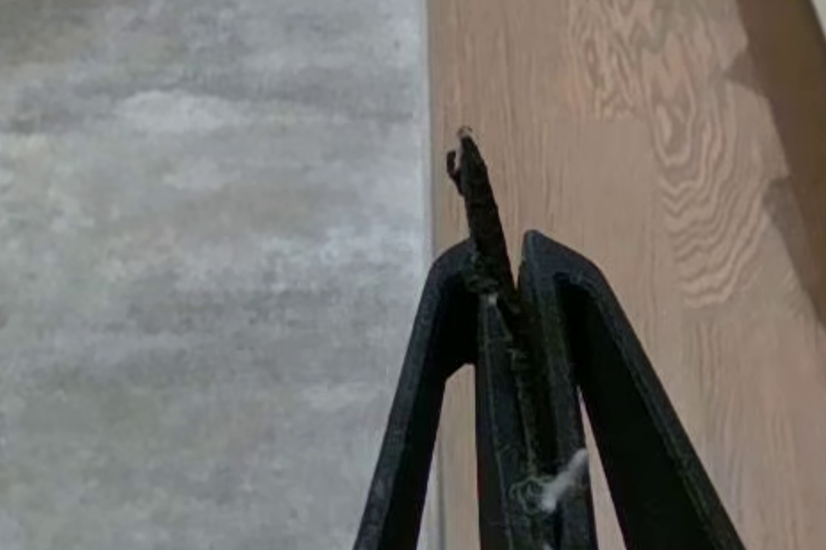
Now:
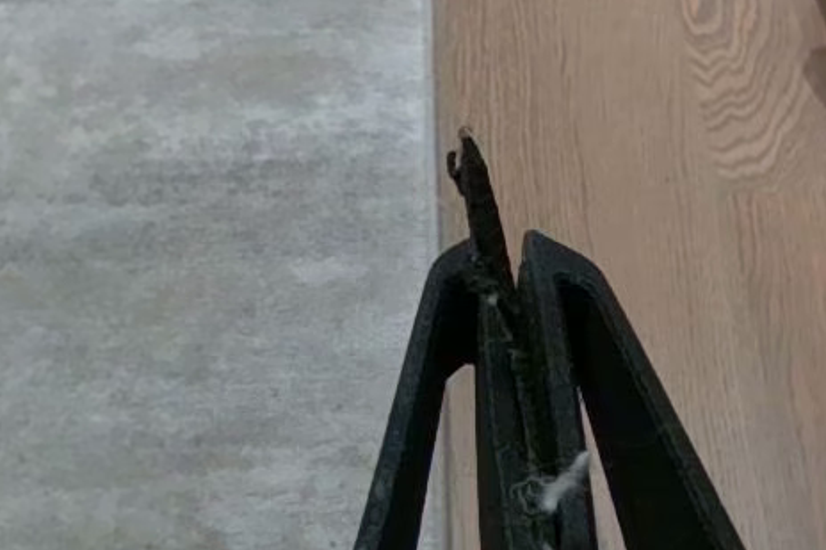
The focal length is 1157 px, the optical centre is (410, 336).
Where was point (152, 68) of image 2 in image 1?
[180, 199]
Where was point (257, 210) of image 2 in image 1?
[276, 340]
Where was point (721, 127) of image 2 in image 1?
[688, 258]
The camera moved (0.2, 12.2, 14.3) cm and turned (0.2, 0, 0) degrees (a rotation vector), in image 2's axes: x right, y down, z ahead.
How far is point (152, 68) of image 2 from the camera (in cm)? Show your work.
Same point in image 1: (180, 199)
Lens distortion: small
Corrected for the turn = (180, 199) rotated by (-0.2, 0, 0) degrees = (180, 203)
Parallax in y = 203 - 68 = 135 px
Pixels from centre = 203 - 336 = -133 px
Depth = (focal length * move down - pixels from centre * move ahead) / parallax = (1157 * 12.2 - (-133) * 14.3) / 135 = (14115.4 - (-1901.9)) / 135 = 16017.3 / 135 = 118.6 cm
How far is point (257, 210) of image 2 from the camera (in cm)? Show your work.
Same point in image 1: (276, 340)
Lens distortion: small
Corrected for the turn = (276, 340) rotated by (-0.2, 0, 0) degrees = (276, 344)
Parallax in y = 344 - 210 = 134 px
Pixels from centre = 344 - 336 = 8 px
Depth = (focal length * move down - pixels from centre * move ahead) / parallax = (1157 * 12.2 - 8 * 14.3) / 134 = (14115.4 - 114.4) / 134 = 14001 / 134 = 104.5 cm
